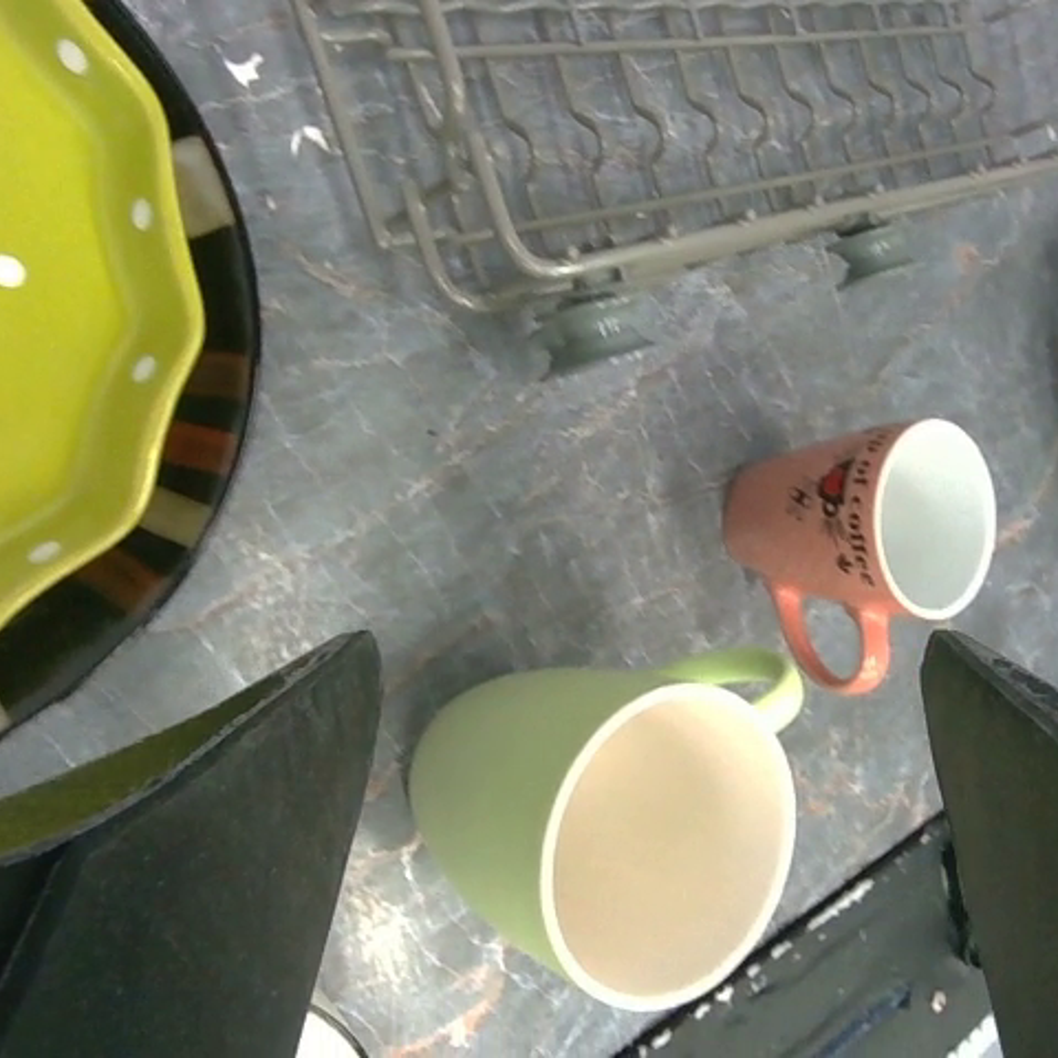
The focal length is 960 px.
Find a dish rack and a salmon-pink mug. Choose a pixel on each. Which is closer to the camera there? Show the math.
Dish rack: at (591, 144), depth ≈ 34.6 cm
Salmon-pink mug: at (858, 512), depth ≈ 31.4 cm
Depths: 31.4 < 34.6
Closer: salmon-pink mug
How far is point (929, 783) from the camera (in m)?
0.468
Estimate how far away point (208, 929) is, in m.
0.091
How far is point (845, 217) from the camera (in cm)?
29.1
